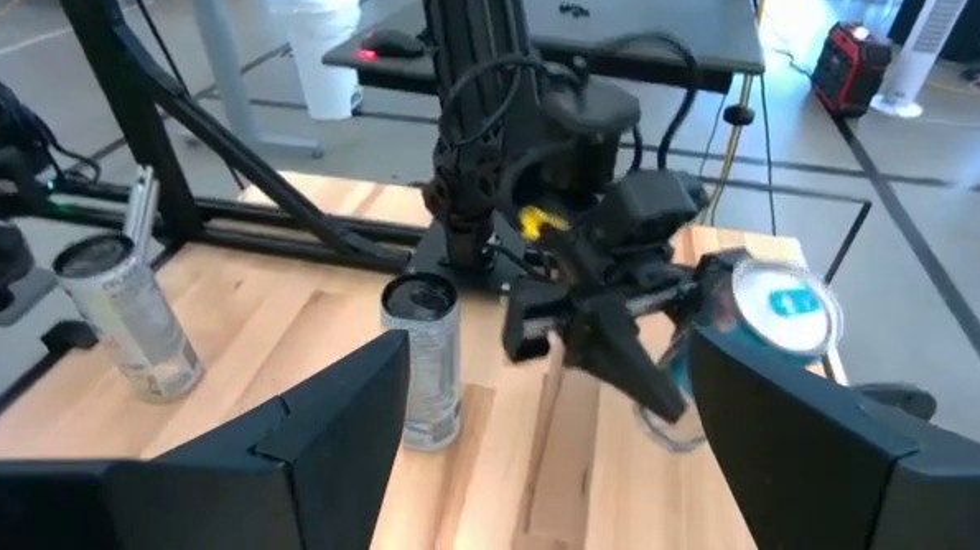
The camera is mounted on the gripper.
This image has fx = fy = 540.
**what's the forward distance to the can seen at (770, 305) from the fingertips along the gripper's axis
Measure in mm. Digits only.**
121

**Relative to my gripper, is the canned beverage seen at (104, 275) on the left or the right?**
left

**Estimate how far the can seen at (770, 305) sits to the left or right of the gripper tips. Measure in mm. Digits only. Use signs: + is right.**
109

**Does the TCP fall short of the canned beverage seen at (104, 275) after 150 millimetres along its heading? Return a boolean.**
True

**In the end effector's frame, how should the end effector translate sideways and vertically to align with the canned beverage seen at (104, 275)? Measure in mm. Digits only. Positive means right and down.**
[-311, 97]

